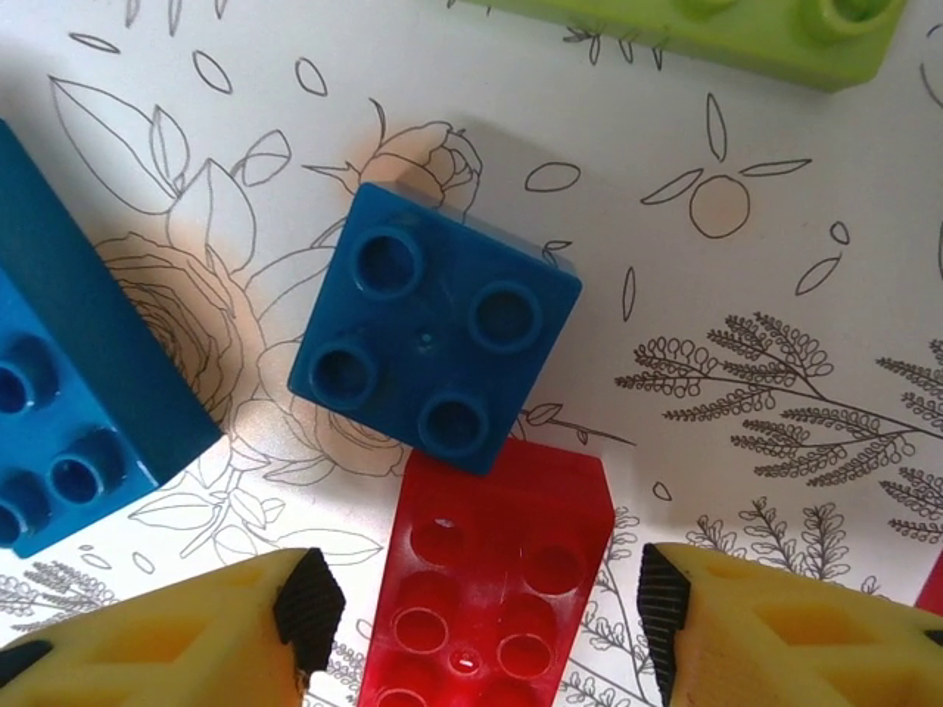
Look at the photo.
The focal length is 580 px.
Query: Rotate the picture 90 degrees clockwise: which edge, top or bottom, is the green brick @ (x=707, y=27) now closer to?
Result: bottom
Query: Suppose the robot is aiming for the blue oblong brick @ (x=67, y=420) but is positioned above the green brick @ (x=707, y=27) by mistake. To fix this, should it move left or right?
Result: left
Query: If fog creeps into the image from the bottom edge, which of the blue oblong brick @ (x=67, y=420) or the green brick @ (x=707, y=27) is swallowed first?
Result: the blue oblong brick
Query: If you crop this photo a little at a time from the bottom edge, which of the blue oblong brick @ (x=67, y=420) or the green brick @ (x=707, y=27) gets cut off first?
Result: the blue oblong brick
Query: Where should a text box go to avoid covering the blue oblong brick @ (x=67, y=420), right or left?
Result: right
